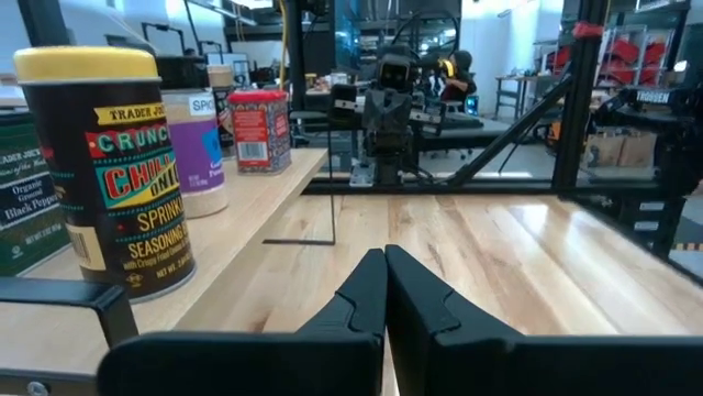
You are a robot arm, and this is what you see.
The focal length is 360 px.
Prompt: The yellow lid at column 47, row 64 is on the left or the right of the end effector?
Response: The yellow lid at column 47, row 64? left.

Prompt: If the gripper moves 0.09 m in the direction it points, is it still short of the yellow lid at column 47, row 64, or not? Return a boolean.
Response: false

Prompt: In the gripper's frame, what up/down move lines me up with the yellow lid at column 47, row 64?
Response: Shift 0.059 m up.

